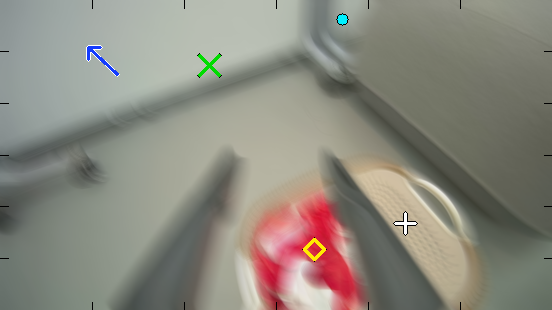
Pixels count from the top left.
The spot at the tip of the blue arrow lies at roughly 48.4cm from the camera.
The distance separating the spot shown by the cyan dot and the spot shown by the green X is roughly 51.4cm.
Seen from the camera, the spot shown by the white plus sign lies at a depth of 39.8cm.
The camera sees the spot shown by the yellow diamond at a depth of 33.6cm.
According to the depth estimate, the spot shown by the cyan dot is 75.7cm from the camera.
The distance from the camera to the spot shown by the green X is 66.3cm.
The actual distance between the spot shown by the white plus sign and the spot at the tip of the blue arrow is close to 81.9cm.
